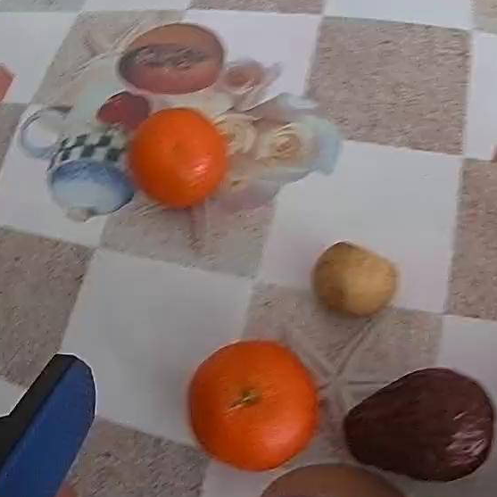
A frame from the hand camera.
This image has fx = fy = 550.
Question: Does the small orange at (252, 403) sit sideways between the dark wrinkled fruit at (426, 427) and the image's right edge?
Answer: No.

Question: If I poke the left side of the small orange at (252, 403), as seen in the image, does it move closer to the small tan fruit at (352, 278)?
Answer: Yes.

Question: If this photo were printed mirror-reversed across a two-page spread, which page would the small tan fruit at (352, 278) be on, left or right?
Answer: Left.

